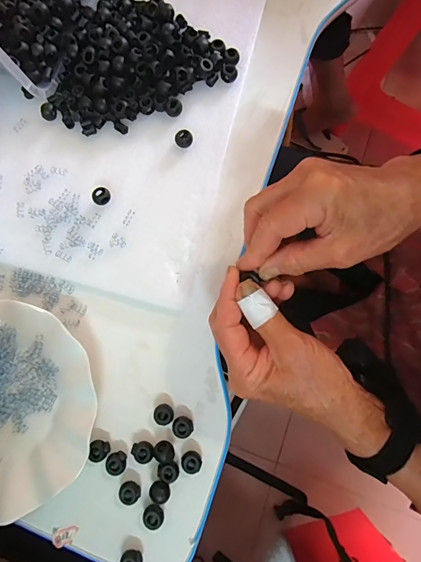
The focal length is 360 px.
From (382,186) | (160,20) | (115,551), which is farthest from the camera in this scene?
(160,20)

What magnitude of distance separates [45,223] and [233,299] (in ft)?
0.707

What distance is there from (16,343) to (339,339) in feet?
1.185

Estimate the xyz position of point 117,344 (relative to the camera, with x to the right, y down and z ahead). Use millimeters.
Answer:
(-91, 61, 346)

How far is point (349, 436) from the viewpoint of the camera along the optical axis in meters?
0.270

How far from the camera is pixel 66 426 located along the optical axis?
323mm

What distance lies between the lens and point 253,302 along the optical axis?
10.59 inches

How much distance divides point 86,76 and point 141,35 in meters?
0.073

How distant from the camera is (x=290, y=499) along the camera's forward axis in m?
0.924

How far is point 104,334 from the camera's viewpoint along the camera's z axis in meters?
0.347

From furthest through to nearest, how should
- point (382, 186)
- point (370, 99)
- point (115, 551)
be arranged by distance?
point (370, 99) > point (115, 551) > point (382, 186)

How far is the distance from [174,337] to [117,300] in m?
0.067

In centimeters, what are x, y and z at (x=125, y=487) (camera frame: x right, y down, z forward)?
(-7.5, 18.0, 32.0)

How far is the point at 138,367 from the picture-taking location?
0.344 m

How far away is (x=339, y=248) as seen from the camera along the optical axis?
0.788ft

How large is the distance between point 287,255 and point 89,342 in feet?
0.681

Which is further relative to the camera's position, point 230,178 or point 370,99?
point 370,99

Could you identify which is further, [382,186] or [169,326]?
[169,326]

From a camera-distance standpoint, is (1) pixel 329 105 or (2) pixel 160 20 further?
(1) pixel 329 105

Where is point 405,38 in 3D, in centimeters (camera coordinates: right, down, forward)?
(41.1, -51.3, 76.2)

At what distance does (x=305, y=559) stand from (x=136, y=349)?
0.747 meters

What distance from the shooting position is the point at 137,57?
14.10 inches

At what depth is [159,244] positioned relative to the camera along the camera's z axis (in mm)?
352
